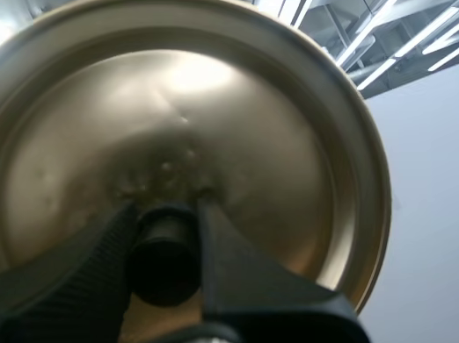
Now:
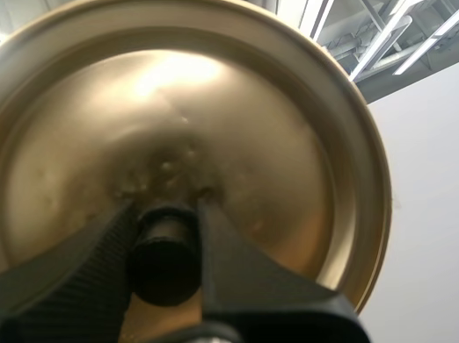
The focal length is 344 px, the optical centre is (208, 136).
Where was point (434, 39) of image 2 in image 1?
[394, 60]
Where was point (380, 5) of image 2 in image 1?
[347, 23]
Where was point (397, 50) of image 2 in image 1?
[360, 66]
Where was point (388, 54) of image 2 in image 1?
[351, 70]
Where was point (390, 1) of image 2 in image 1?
[357, 20]
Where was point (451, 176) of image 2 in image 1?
hidden
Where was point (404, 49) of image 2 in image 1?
[367, 66]
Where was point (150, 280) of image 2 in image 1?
moved
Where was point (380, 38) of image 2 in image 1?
[345, 53]
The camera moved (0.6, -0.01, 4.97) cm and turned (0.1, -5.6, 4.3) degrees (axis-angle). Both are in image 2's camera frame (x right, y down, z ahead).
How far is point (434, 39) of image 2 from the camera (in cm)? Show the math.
In image 1: (394, 60)
Lens distortion: small
Without the rotation = (394, 60) rotated by (-0.1, 5.6, -4.3) degrees = (433, 40)
Shift in x = 433 - 434 = -1 px, too small to triangulate
Depth by eye ~ 379.7 cm
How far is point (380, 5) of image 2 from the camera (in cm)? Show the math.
In image 1: (347, 23)
Lens distortion: small
Without the rotation = (347, 23) rotated by (-0.1, 5.6, -4.3) degrees = (378, 7)
Shift in x = 378 - 380 = -2 px, too small to triangulate
Depth by eye ~ 353.5 cm
